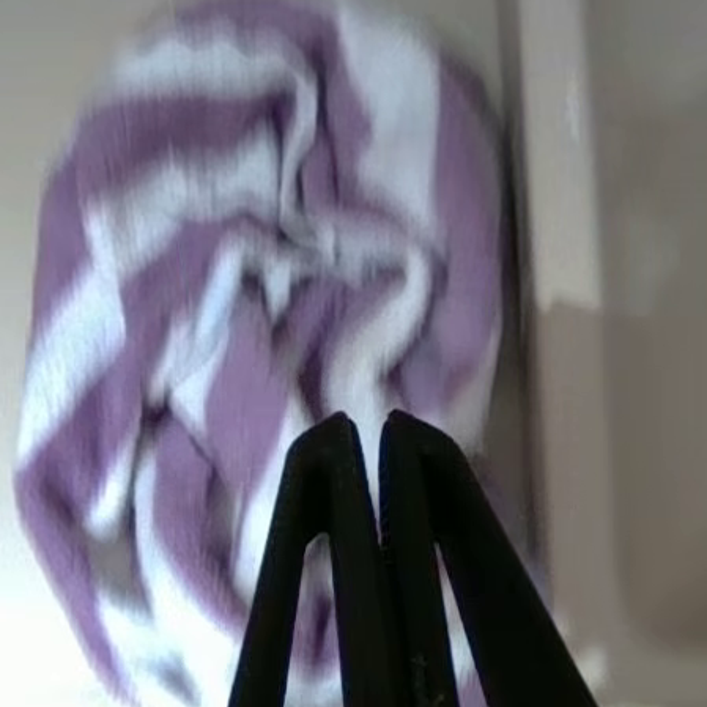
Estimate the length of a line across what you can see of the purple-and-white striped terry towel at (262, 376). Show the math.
Physical size ≈ 12.5 cm
Edge pixels: (30, 354), (487, 399)
Size in pixels = sqrt((487 - 30)^2 + (399 - 354)^2) = 459 px
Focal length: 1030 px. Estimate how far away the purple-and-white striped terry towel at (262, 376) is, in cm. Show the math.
Depth = focal length * physical size / size in pixels = 1030 * 12.5 / 459 = 28.1 cm
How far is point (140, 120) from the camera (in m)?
0.278
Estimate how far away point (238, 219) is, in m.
0.269
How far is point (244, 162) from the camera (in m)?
0.279
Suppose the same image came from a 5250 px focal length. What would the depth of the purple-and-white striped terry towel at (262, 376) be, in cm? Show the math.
Depth = focal length * physical size / size in pixels = 5250 * 12.5 / 459 = 143.0 cm
